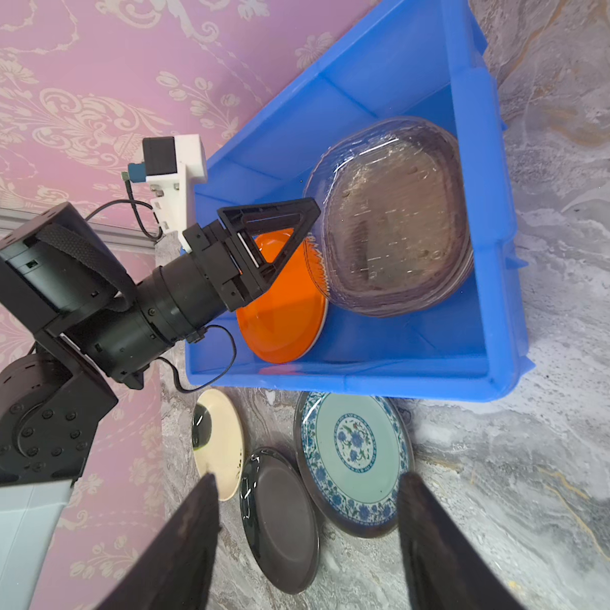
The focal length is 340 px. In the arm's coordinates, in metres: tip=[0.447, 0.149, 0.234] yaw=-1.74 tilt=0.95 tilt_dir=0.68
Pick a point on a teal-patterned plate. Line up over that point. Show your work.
Teal-patterned plate: at (349, 430)
Where the gripper would land: (527, 399)
Gap right in the picture ≈ -0.163 m
Gap up in the picture ≈ -0.050 m
Picture right, in the arm's axes = (cos(yaw), sin(yaw)) = (cos(-1.74), sin(-1.74)) = (-0.168, -0.986)
Picture up, in the arm's axes = (-sin(yaw), cos(yaw)) = (0.986, -0.168)
Move = gap right × picture right + gap up × picture up = -0.163 × (-0.168, -0.986) + (-0.050) × (0.986, -0.168) = (-0.022, 0.169) m
Goal = tip + move = (0.447, 0.149) + (-0.022, 0.169) = (0.425, 0.318) m
Length of the move = √((-0.022)² + 0.169²) = 0.170 m
Lined up before moving (within 0.02 m)? 0.170 ≥ 0.02, so no
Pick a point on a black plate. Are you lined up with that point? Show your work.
Black plate: at (274, 498)
Where the gripper would land: (527, 399)
Gap right in the picture ≈ -0.282 m
Gap up in the picture ≈ -0.149 m
Picture right, in the arm's axes = (cos(yaw), sin(yaw)) = (cos(-1.74), sin(-1.74)) = (-0.168, -0.986)
Picture up, in the arm's axes = (-sin(yaw), cos(yaw)) = (0.986, -0.168)
Move = gap right × picture right + gap up × picture up = -0.282 × (-0.168, -0.986) + (-0.149) × (0.986, -0.168) = (-0.100, 0.303) m
Goal = tip + move = (0.447, 0.149) + (-0.100, 0.303) = (0.347, 0.452) m
Length of the move = √((-0.100)² + 0.303²) = 0.319 m
Lined up (within 0.02 m)? 0.319 ≥ 0.02, so no
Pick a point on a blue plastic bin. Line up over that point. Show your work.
Blue plastic bin: at (406, 64)
Where the gripper would land: (527, 399)
Gap right in the picture ≈ -0.054 m
Gap up in the picture ≈ 0.240 m
Picture right, in the arm's axes = (cos(yaw), sin(yaw)) = (cos(-1.74), sin(-1.74)) = (-0.168, -0.986)
Picture up, in the arm's axes = (-sin(yaw), cos(yaw)) = (0.986, -0.168)
Move = gap right × picture right + gap up × picture up = -0.054 × (-0.168, -0.986) + 0.240 × (0.986, -0.168) = (0.246, 0.013) m
Goal = tip + move = (0.447, 0.149) + (0.246, 0.013) = (0.693, 0.162) m
Length of the move = √(0.246² + 0.013²) = 0.246 m
Lined up before moving (within 0.02 m)? 0.246 ≥ 0.02, so no
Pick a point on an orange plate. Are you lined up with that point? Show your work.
Orange plate: at (281, 323)
Where the gripper would land: (527, 399)
Gap right in the picture ≈ -0.248 m
Gap up in the picture ≈ 0.057 m
Picture right, in the arm's axes = (cos(yaw), sin(yaw)) = (cos(-1.74), sin(-1.74)) = (-0.168, -0.986)
Picture up, in the arm's axes = (-sin(yaw), cos(yaw)) = (0.986, -0.168)
Move = gap right × picture right + gap up × picture up = -0.248 × (-0.168, -0.986) + 0.057 × (0.986, -0.168) = (0.098, 0.235) m
Goal = tip + move = (0.447, 0.149) + (0.098, 0.235) = (0.545, 0.384) m
Length of the move = √(0.098² + 0.235²) = 0.255 m
Lined up (within 0.02 m)? 0.255 ≥ 0.02, so no
